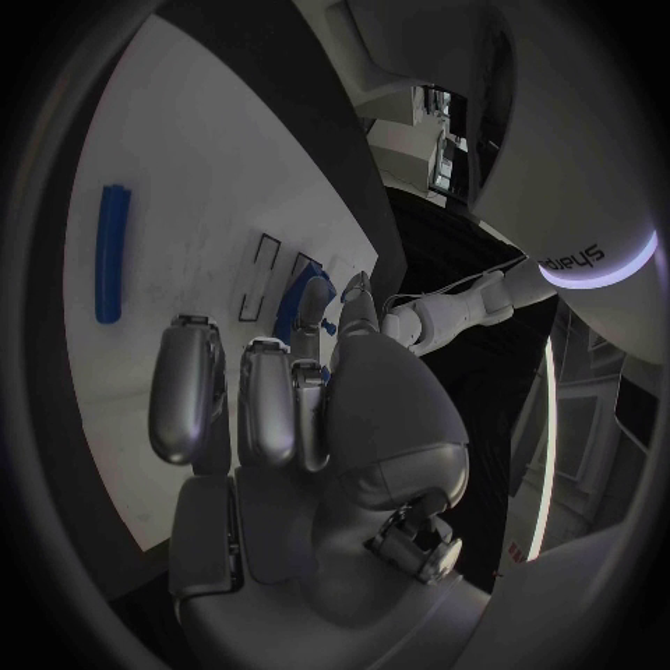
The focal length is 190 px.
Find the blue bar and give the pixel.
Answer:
[112,251]

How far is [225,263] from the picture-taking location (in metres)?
0.114

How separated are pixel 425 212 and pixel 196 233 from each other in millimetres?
1681

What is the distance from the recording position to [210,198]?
87 mm

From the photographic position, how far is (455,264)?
1229 millimetres

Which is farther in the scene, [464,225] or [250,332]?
[464,225]

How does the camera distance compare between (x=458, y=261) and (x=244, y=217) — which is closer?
(x=244, y=217)

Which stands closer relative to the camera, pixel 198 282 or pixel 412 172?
pixel 198 282

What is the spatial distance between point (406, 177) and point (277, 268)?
1612 millimetres

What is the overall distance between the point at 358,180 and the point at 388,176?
4.975ft

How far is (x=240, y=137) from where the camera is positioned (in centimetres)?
8.3

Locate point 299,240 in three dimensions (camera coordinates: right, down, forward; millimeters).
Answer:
(-30, -68, 165)

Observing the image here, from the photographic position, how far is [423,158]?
1.063 m

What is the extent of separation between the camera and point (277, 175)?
11.6 cm

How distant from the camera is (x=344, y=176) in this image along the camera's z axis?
17.8 centimetres

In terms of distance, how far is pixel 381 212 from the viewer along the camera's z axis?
0.295 m

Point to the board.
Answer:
(182, 155)

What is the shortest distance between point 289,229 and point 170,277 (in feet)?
0.322

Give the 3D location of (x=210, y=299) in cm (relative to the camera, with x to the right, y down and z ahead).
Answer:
(-8.5, -1.8, 11.4)
